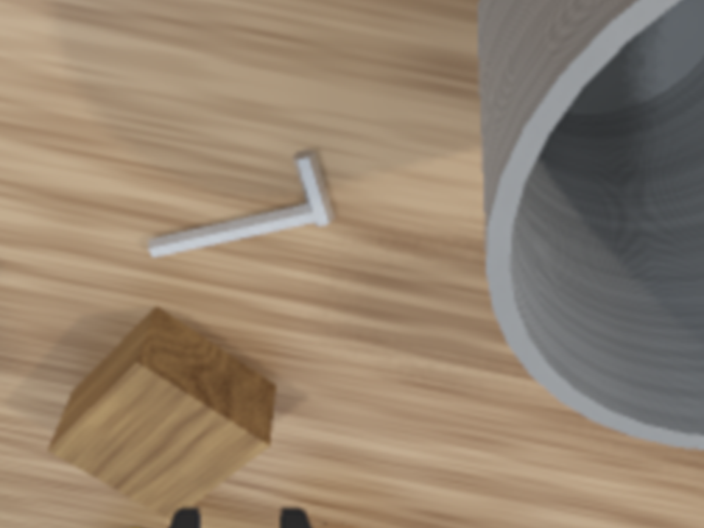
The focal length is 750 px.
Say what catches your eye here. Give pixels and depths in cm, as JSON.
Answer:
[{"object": "block", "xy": [166, 417], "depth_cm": 21.7}, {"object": "hex key", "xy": [258, 224], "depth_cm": 20.3}]

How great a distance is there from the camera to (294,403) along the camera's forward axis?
0.25m

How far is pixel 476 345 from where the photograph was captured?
235 mm

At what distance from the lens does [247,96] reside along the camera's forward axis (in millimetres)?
187

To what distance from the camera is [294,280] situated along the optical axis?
0.22 metres

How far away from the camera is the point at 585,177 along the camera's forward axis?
0.551 feet

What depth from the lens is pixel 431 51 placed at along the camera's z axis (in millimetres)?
182

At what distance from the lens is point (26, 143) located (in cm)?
19.4

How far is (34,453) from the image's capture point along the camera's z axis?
0.872 ft
